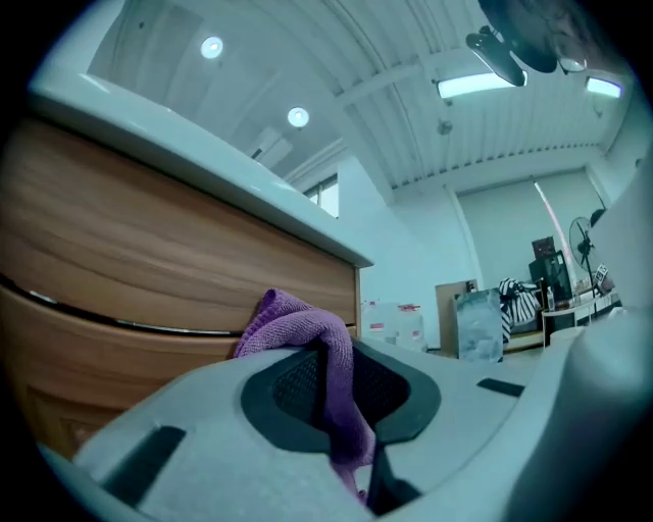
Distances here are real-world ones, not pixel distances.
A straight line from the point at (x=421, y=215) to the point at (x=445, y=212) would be 40.7 cm long.
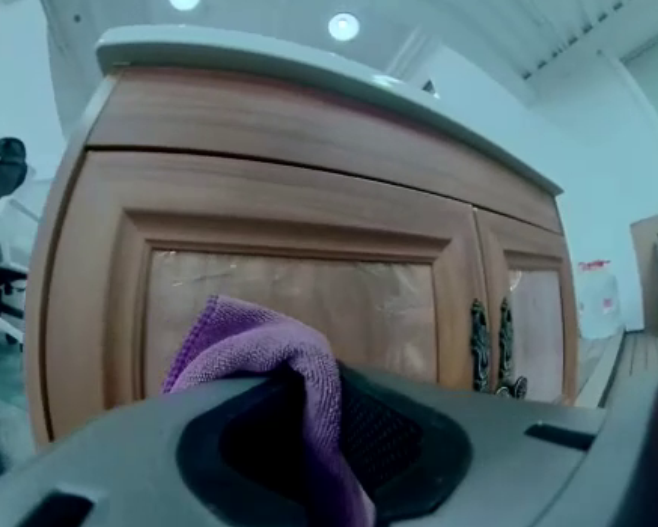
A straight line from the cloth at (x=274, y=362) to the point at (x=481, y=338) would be 14.9 cm long.
